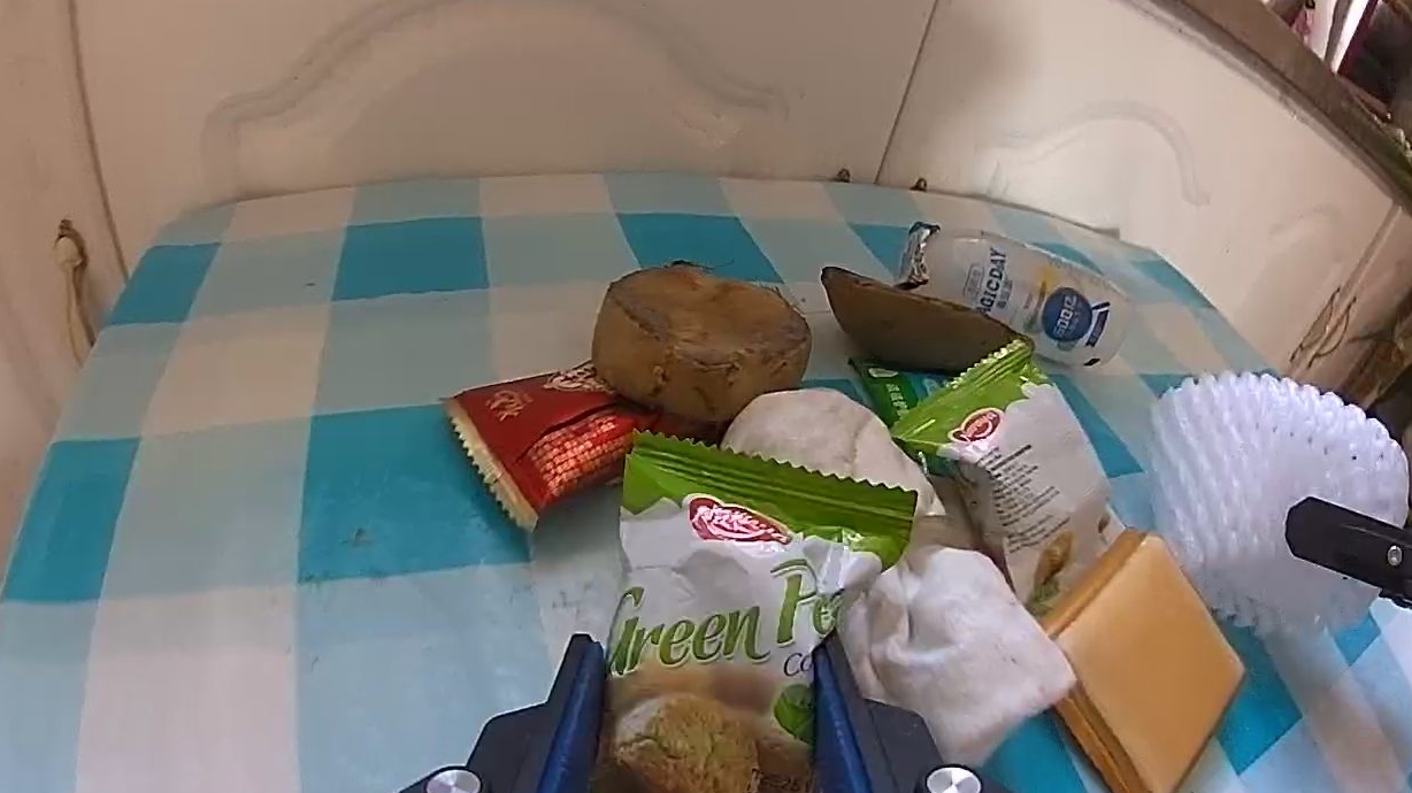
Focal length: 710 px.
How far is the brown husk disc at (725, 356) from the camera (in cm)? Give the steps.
Actual size ≈ 5.5 cm
Edges: (596, 320), (803, 378)
Size in the image = sqrt((803 - 596)^2 + (378 - 320)^2) = 215 px
Distance = focal length * actual size / size in the image = 710 * 5.5 / 215 = 18.2 cm
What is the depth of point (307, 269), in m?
0.222
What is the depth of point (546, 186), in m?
0.289
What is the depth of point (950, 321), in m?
0.208
